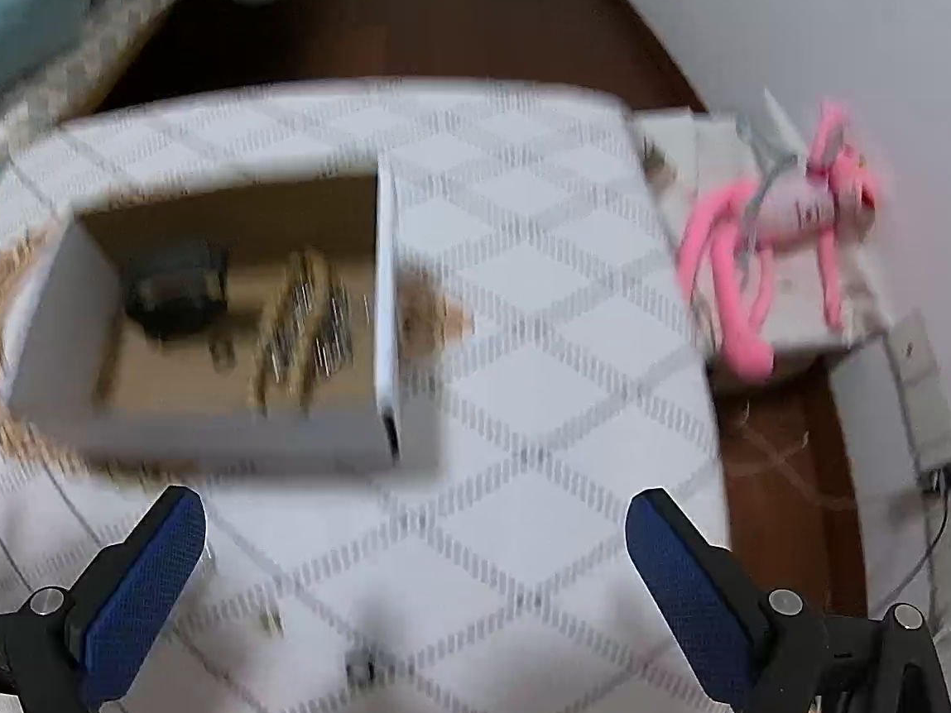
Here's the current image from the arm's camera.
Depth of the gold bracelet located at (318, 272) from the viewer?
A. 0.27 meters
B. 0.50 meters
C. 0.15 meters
A

